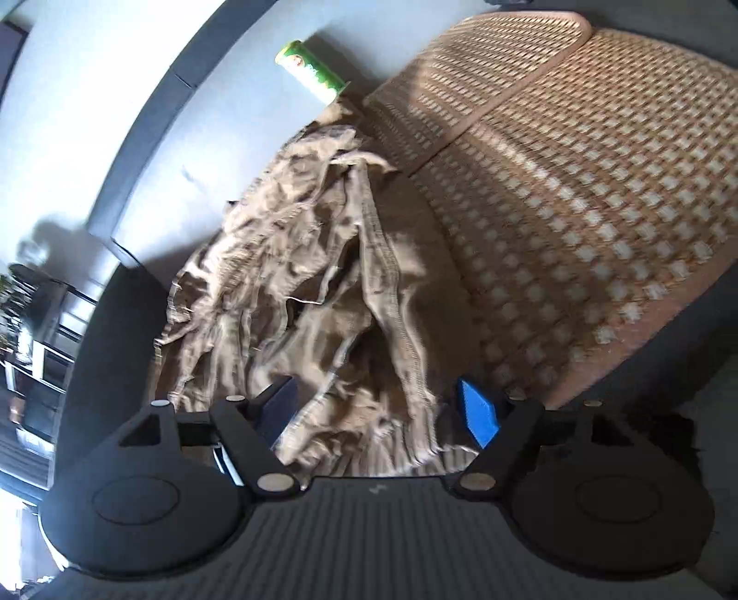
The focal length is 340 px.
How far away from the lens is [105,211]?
761mm

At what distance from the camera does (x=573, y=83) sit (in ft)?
0.74

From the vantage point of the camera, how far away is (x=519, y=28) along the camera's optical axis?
1.130ft

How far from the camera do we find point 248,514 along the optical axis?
0.05 meters

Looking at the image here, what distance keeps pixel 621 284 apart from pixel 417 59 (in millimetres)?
651

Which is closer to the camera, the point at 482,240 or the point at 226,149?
the point at 482,240

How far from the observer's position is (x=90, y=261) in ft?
2.86

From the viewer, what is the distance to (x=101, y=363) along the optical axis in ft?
2.27

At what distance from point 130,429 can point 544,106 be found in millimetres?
346

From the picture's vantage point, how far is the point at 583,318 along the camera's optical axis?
0.15 metres

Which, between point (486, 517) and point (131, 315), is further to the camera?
point (131, 315)

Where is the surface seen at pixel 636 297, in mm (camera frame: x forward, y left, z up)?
(136, -136, 3)

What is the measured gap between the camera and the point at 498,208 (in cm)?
22.7

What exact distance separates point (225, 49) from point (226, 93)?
116mm

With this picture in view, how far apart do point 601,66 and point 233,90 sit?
2.431 ft

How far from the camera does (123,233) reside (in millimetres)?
812

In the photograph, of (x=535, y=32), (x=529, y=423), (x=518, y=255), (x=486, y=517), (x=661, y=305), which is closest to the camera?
(x=486, y=517)

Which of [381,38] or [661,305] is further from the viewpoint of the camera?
[381,38]

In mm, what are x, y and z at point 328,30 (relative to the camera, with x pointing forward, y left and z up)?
(572, 94, 604)

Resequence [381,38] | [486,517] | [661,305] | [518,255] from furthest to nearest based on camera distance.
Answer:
1. [381,38]
2. [518,255]
3. [661,305]
4. [486,517]

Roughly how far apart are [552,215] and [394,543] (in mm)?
210

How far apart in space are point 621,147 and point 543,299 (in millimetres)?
131

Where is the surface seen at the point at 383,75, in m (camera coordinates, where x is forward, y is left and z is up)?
(0.645, -0.027, 0.515)
